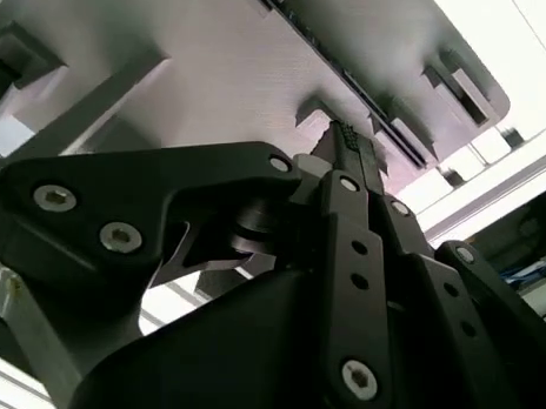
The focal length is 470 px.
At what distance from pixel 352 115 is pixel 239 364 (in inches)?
7.69

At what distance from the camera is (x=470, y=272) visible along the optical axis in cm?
11.3

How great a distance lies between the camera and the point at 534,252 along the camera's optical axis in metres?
1.273

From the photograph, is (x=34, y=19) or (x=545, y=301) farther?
(x=545, y=301)

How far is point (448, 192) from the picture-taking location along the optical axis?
0.895 feet

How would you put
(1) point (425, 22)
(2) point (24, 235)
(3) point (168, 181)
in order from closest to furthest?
(2) point (24, 235)
(3) point (168, 181)
(1) point (425, 22)

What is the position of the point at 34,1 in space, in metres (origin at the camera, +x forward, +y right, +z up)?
(0.233, -0.117, 0.100)

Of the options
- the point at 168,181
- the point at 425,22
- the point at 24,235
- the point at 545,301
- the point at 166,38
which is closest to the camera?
the point at 24,235

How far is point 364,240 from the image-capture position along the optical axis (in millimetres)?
99

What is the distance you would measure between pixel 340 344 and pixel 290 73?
0.188 m

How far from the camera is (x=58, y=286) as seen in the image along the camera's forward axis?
76mm

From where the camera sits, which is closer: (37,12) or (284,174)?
(284,174)

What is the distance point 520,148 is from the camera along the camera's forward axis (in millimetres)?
251

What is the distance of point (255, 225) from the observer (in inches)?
4.53

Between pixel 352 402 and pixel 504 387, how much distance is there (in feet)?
0.099

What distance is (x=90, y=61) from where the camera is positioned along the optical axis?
0.247 m

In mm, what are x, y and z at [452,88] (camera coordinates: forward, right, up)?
(216, 86, 56)

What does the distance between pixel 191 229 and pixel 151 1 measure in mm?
163

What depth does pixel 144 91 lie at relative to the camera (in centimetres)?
25.1

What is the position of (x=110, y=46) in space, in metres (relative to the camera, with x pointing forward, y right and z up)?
(0.240, -0.083, 0.081)

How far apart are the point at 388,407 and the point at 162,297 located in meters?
0.306

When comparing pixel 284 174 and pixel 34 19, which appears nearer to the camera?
pixel 284 174

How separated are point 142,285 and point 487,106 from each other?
18.9 cm
